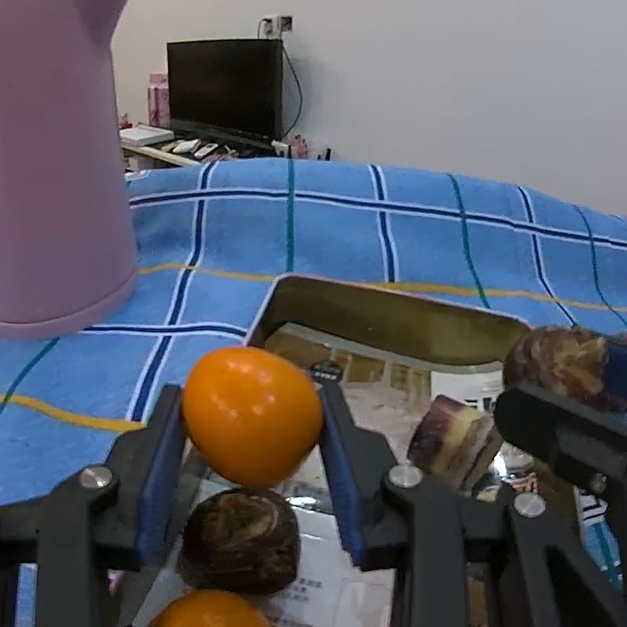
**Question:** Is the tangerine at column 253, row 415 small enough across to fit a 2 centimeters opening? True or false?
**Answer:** False

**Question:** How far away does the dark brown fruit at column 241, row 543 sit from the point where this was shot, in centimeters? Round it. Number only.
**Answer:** 12

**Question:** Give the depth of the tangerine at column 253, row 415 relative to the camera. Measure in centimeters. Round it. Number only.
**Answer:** 10

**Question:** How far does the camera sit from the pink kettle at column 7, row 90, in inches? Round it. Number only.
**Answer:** 7

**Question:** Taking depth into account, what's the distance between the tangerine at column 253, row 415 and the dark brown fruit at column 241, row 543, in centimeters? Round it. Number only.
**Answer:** 6

